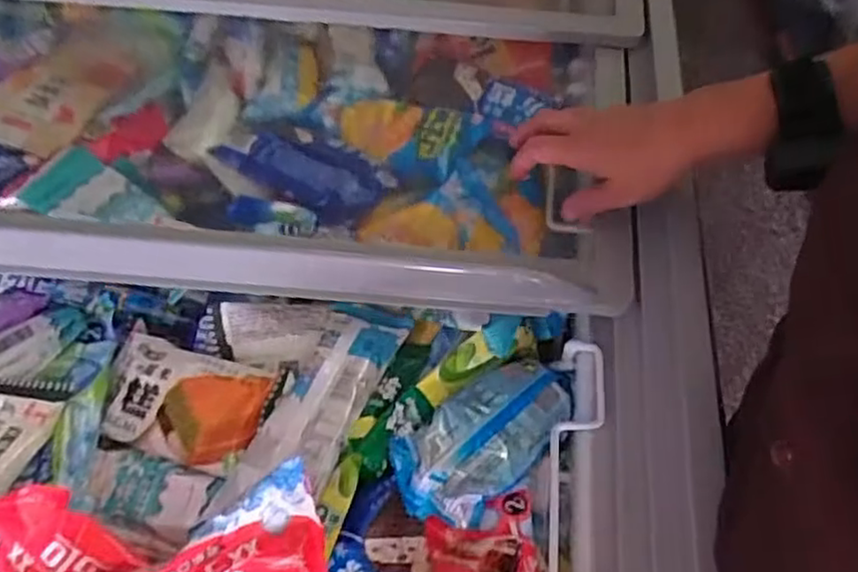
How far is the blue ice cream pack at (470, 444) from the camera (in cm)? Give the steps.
Edges: (404, 506), (567, 378)
Actual size ≈ 15.0 cm
Size in pixels = sqrt((567 - 404)^2 + (506 - 378)^2) = 207 px
Focal length ≈ 680 px
Distance = focal length * actual size / size in pixels = 680 * 15.0 / 207 = 49.3 cm
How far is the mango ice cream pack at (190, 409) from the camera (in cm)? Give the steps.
Edges: (111, 381), (259, 427)
Actual size ≈ 11.1 cm
Size in pixels = sqrt((259 - 111)^2 + (427 - 381)^2) = 155 px
Distance = focal length * actual size / size in pixels = 680 * 11.1 / 155 = 48.7 cm
